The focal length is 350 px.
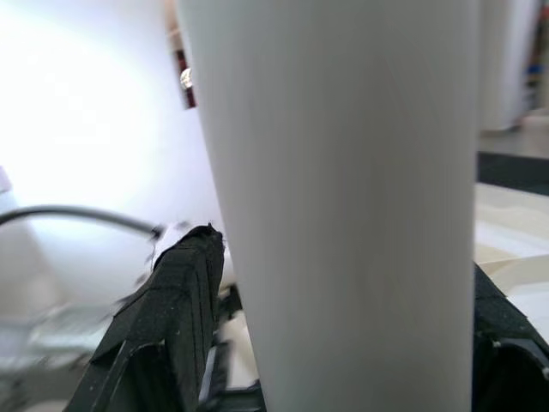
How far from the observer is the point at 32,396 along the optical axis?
0.231 metres

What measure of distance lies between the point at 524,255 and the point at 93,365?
0.501 meters

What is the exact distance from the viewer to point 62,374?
0.223 meters

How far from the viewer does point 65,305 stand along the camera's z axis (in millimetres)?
234

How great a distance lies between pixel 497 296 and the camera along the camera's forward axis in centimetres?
7.0

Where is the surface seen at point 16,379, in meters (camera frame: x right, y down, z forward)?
(-0.161, 0.111, 0.216)

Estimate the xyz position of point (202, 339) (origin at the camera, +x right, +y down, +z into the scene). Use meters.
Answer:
(-0.015, 0.029, 0.072)

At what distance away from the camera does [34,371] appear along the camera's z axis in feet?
0.708

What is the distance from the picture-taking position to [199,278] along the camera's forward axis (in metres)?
0.067

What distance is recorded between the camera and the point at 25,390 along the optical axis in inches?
8.86

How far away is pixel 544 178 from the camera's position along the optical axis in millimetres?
772

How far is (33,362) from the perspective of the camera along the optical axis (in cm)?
21.3

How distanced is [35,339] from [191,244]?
0.197 meters

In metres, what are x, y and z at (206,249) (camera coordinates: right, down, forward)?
(-0.016, 0.011, 0.080)
